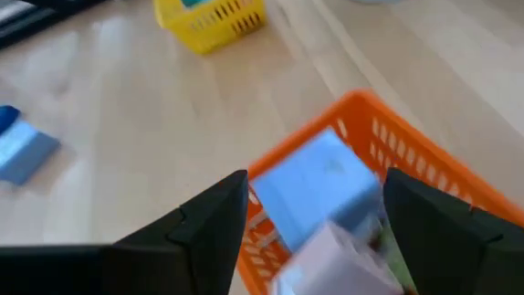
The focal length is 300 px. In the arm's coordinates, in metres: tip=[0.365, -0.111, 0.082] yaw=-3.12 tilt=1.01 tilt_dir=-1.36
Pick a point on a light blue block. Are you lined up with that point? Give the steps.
Light blue block: at (315, 189)
Where the gripper would land if lowered vertically: (335, 216)
Gap right in the picture ~ -0.009 m
Gap up in the picture ~ 0.014 m
Picture right, in the arm's axes = (cos(yaw), sin(yaw)) = (cos(-3.12), sin(-3.12)) = (-1.000, -0.022)
Picture up, in the arm's axes = (-sin(yaw), cos(yaw)) = (0.022, -1.000)
Move = gap right * picture right + gap up * picture up = -0.009 * (-1.000, -0.022) + 0.014 * (0.022, -1.000) = (0.009, -0.014) m
Target = tip + move = (0.365, -0.111) + (0.009, -0.014) = (0.374, -0.125) m
Distance to move = sqrt(0.009**2 + (-0.014)**2) = 0.017 m
Lined up (within 0.02 m)? 0.017 < 0.02, so yes
